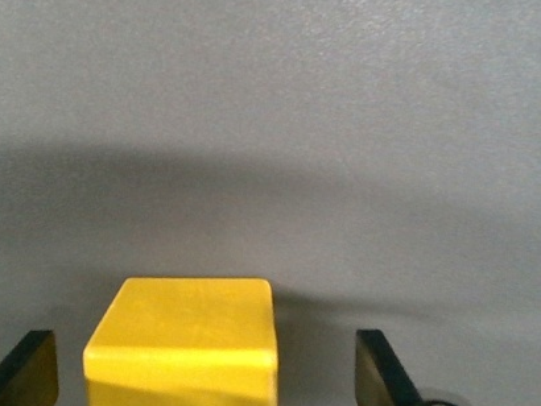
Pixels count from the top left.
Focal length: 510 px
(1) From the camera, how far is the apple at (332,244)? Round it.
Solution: I don't see any apple in this image.
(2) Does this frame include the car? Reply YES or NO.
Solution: NO
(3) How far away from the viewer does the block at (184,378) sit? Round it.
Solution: Around 13 centimetres.
